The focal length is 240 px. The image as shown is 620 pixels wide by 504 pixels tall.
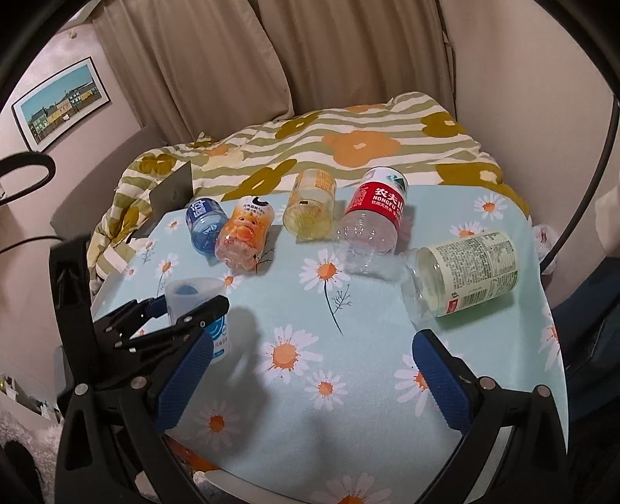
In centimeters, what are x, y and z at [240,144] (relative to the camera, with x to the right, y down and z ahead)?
(-37.8, -64.9, 113.3)

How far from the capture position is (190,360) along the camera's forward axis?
0.279ft

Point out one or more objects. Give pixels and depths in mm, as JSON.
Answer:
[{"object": "cup", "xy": [199, 290], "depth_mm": 201}]

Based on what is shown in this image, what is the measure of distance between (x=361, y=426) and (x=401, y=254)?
179 millimetres

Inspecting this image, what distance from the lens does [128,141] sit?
1.168 metres

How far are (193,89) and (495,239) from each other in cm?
183.9

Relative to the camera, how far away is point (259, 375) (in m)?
0.208

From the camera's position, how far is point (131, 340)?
0.127 meters

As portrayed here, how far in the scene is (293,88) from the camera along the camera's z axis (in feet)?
3.714

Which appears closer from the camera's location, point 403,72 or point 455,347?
point 455,347

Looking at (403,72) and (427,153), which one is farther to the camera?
(403,72)

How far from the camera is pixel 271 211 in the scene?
12.30 inches

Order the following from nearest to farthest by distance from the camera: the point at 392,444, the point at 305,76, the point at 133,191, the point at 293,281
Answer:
the point at 392,444 < the point at 293,281 < the point at 133,191 < the point at 305,76

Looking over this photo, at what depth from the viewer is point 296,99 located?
3.893 ft

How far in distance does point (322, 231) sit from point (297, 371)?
16.4 centimetres

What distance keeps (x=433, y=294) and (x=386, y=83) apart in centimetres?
148.3

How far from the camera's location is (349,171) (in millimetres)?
703

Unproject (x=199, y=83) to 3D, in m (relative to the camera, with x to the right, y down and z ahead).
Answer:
(-0.753, -1.223, 1.129)
